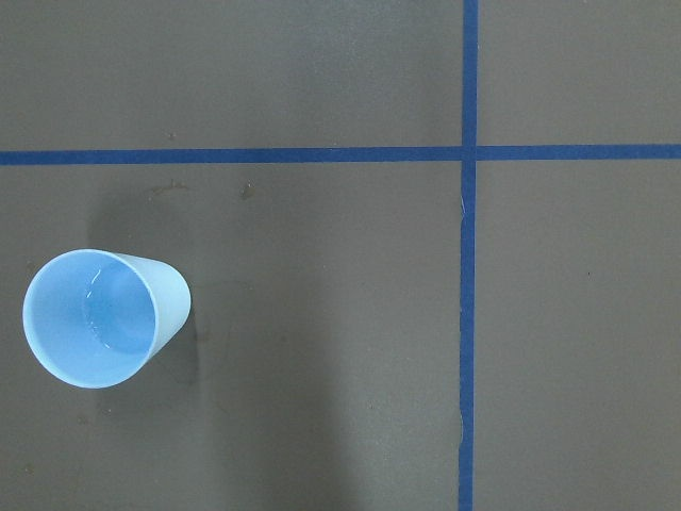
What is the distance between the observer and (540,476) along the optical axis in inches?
13.53

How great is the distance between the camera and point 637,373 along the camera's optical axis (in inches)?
13.32

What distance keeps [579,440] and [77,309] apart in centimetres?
34.9

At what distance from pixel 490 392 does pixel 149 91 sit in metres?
0.319

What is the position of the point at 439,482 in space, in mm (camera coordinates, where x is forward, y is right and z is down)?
(347, 70, 162)

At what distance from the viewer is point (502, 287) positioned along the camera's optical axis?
0.340m

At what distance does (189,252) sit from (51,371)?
0.114m

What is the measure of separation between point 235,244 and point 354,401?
0.140 meters

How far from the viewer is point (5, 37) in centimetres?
34.9

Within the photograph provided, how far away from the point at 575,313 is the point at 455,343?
0.084 m

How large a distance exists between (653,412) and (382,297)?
0.204 meters

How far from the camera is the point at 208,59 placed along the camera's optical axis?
0.343 m

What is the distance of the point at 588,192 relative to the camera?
0.335 metres

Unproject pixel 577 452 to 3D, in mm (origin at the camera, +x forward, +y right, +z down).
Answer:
(342, 165, 139)

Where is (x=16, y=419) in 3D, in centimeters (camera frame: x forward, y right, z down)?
(35.9, -23.8, 12.2)

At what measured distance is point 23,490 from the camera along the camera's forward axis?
14.17 inches

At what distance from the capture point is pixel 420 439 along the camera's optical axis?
0.346 meters

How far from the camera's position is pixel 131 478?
35.6 centimetres
